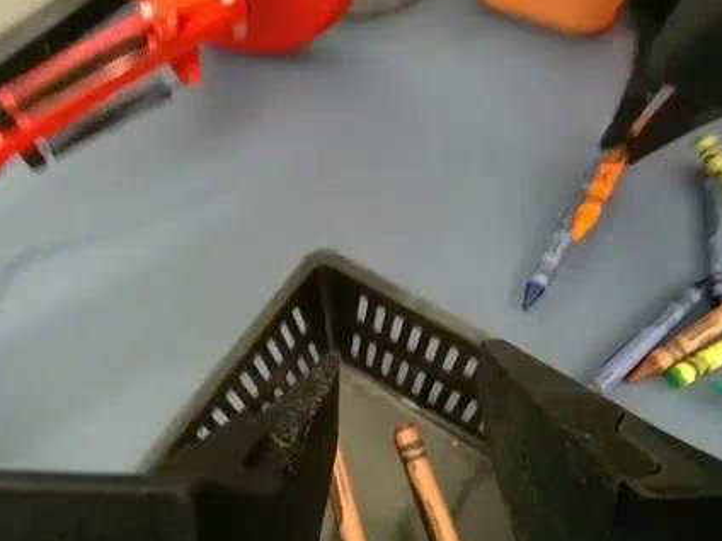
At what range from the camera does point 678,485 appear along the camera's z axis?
5.5 cm

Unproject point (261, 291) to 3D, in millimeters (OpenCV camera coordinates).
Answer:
(-44, 9, 240)

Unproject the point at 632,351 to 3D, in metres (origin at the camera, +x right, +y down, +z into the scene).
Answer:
(0.108, 0.032, 0.221)

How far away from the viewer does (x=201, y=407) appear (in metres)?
0.159

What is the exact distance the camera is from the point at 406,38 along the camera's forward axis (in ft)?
1.073

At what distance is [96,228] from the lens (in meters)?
0.256

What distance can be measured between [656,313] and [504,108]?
0.431 ft

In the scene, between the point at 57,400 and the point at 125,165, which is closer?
the point at 57,400

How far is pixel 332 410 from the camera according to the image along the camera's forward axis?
9.1 cm

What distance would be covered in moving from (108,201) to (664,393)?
26.0 cm

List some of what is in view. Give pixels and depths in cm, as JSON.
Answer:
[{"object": "small black tray", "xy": [358, 342], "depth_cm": 20.7}]

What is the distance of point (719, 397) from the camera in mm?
218

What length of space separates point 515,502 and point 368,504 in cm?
12.1

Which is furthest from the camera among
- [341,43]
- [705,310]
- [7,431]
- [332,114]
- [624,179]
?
[341,43]

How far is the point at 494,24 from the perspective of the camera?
33.4cm

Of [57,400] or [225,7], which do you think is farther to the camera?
[225,7]

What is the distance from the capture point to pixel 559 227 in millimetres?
254

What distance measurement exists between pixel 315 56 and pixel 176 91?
8.2 cm
